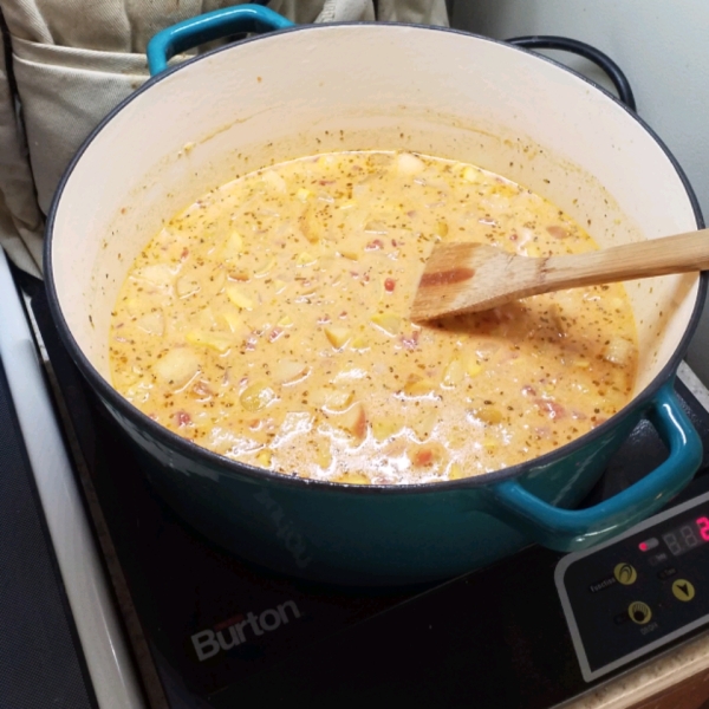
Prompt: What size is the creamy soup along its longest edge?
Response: About 25.7 centimeters.

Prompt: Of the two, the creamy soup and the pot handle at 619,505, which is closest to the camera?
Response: The pot handle.

